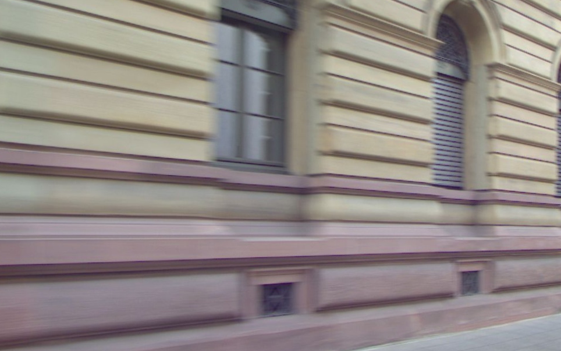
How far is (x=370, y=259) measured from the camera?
6.59 m

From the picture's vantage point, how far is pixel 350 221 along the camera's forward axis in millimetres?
6476

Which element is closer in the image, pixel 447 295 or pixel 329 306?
pixel 329 306

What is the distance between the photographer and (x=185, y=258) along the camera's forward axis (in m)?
5.11

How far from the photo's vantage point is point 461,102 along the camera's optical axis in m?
8.63

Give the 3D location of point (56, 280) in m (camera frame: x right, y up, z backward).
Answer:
(-1.71, -0.78, -4.54)

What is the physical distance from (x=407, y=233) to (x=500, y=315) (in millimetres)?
2182

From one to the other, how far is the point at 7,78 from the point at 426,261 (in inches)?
193

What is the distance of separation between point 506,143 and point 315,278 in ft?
13.7

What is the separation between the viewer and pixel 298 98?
667 centimetres

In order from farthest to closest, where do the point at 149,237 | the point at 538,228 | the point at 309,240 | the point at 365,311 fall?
the point at 538,228 → the point at 365,311 → the point at 309,240 → the point at 149,237

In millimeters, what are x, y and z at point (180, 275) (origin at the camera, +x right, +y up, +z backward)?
(-867, -846, -5123)

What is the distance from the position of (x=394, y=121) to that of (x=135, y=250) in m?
3.63

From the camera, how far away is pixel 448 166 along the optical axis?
27.5 ft

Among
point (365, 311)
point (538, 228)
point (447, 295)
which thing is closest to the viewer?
point (365, 311)

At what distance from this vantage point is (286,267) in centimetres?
583

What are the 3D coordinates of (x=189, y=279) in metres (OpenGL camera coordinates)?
(-0.79, -0.88, -5.09)

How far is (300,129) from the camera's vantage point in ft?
21.8

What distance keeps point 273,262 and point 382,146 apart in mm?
2061

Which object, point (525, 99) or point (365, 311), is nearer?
point (365, 311)

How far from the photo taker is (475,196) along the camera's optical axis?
8.40 metres

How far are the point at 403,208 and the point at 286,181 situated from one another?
1577 mm

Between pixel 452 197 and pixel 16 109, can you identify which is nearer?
pixel 16 109
